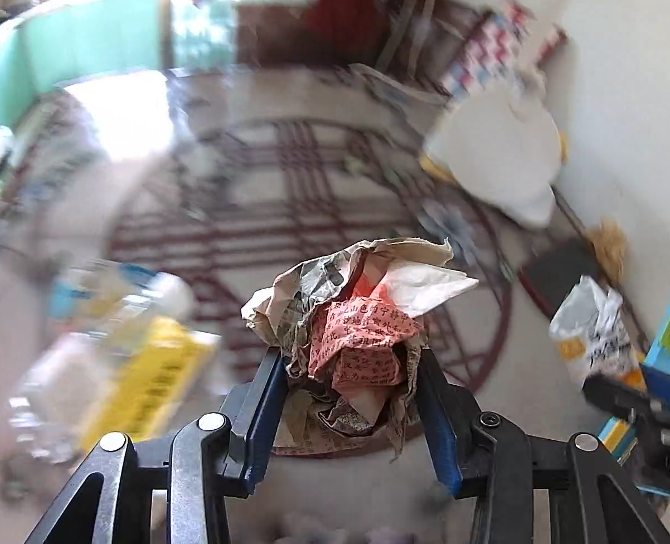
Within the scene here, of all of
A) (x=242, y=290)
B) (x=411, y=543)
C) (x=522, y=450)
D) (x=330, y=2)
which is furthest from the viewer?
(x=330, y=2)

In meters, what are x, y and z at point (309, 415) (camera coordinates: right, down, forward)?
(-0.009, 0.048, 0.108)

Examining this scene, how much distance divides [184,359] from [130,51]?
8.804ft

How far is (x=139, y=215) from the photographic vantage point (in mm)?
322

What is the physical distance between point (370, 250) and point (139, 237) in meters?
0.29

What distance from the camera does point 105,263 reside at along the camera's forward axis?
0.924 feet

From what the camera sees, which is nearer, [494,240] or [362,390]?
[362,390]

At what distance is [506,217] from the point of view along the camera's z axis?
1.402ft

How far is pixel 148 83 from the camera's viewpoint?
0.49m

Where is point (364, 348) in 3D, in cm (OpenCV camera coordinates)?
(0.8, 2.0, 9.0)

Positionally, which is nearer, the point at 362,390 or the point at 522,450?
the point at 522,450

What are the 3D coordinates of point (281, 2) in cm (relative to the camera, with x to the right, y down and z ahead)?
(-17.6, -84.0, 81.6)

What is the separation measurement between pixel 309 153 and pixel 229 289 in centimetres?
22.2

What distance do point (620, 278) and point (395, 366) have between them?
0.55 m

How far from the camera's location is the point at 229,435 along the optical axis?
0.07 m

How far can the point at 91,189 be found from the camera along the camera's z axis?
329 mm

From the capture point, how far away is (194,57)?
36.38 inches

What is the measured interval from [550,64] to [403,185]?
1.393 feet

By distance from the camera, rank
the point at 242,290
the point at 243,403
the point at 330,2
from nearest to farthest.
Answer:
the point at 243,403, the point at 242,290, the point at 330,2

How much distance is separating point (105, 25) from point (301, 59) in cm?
189.4

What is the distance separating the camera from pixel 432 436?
0.08 m

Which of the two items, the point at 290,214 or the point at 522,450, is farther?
the point at 290,214

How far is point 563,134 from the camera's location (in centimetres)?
48.1
